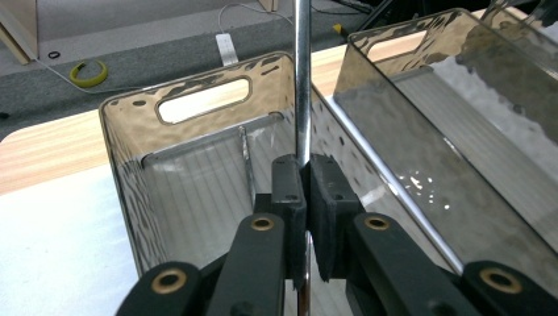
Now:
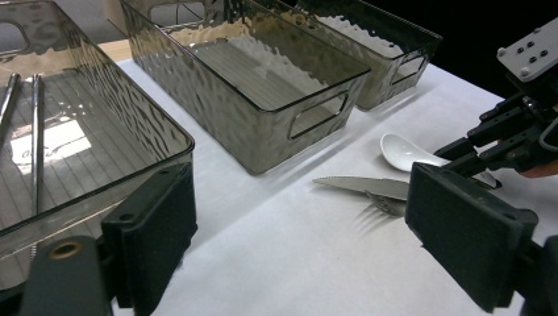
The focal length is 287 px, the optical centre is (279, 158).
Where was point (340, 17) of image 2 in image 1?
out of view
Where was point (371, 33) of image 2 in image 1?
out of view
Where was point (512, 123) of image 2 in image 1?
out of view
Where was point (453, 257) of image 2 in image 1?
on the gripper
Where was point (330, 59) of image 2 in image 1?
out of view
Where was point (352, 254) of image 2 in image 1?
out of view
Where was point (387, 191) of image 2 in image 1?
out of view
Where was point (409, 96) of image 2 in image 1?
out of view
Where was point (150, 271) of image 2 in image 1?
on the gripper
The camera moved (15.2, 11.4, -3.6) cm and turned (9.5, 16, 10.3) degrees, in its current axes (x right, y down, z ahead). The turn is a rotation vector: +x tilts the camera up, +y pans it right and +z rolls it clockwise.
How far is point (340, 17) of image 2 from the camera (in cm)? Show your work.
In image 1: out of view, so can't triangulate
Estimated depth ≈ 51.6 cm
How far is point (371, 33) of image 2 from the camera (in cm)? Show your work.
In image 1: out of view, so can't triangulate
Estimated depth ≈ 48.1 cm
